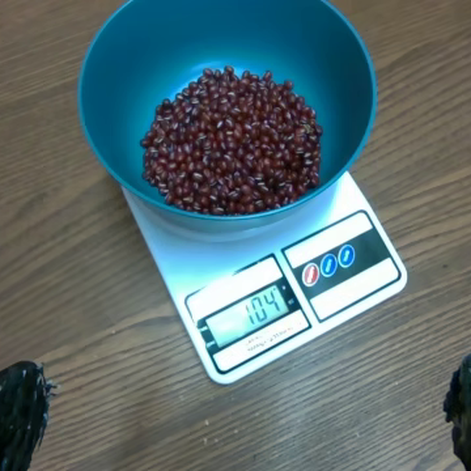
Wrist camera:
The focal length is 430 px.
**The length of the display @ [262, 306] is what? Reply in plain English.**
About 5.2 cm.

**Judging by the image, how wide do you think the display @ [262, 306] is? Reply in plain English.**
Maybe 2.2 cm.

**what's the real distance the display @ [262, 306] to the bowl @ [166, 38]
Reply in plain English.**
They're about 19.3 cm apart.

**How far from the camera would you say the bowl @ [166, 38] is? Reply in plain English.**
28.7 cm from the camera.

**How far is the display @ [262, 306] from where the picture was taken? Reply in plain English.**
The camera is 28.6 cm from the display @ [262, 306].

